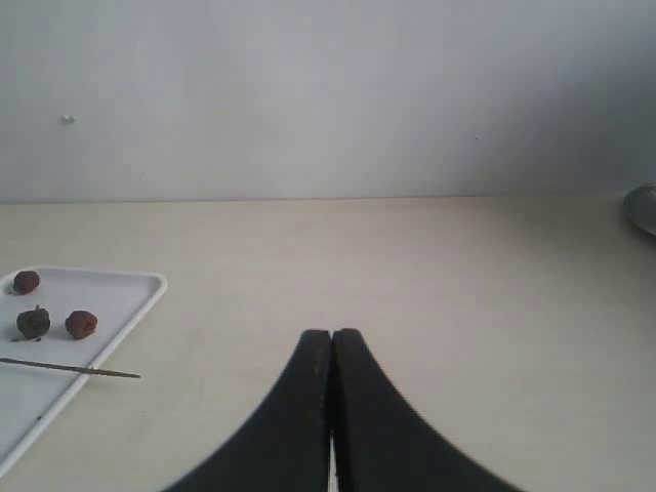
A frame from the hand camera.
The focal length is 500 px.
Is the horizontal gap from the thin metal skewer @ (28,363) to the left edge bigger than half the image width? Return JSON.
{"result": "no"}
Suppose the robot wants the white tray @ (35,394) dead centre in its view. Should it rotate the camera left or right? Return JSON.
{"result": "left"}
